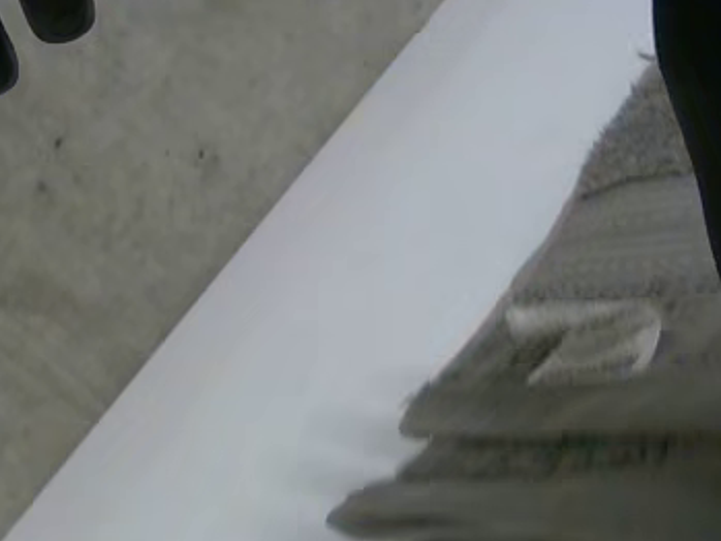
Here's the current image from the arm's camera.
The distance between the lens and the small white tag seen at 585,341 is 27 cm.
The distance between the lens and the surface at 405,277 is 40 cm.
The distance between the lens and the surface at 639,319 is 26 cm.
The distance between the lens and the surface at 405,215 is 46 cm.
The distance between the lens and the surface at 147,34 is 66 cm.
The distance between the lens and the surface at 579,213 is 32 cm.
